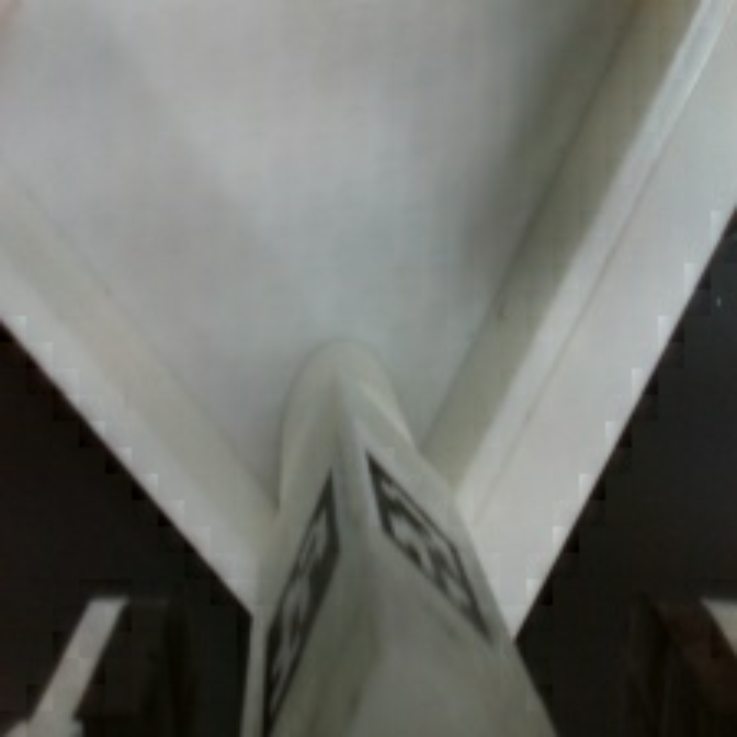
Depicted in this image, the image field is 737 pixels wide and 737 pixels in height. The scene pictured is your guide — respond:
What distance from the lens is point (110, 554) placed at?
144 millimetres

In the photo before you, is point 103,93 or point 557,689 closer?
point 103,93

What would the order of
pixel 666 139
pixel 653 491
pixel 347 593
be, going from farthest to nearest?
pixel 653 491
pixel 666 139
pixel 347 593

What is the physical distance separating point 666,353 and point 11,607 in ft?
0.639

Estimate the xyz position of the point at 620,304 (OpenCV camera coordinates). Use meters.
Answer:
(0.059, -0.008, 0.126)

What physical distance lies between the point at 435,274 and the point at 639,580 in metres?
0.093

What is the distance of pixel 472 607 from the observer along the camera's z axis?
0.079m

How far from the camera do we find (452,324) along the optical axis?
0.150 metres

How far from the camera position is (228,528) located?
0.395 ft

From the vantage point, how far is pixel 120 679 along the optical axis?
0.227 feet

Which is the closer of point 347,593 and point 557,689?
point 347,593

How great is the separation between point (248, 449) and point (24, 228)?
6.0 cm

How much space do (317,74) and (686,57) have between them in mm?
88

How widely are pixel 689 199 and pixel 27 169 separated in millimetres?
160

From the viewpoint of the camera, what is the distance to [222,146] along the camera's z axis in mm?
133

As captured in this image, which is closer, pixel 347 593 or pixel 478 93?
pixel 347 593

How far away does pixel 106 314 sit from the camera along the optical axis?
12.9cm

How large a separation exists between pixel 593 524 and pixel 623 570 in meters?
0.015

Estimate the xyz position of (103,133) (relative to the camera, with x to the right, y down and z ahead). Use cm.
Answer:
(-6.7, -3.2, 12.8)

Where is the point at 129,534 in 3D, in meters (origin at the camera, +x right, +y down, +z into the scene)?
(-0.067, 0.027, 0.144)

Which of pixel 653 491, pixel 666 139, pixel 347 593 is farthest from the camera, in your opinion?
pixel 653 491

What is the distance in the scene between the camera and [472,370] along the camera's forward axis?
145 mm

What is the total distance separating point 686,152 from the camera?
0.405 feet
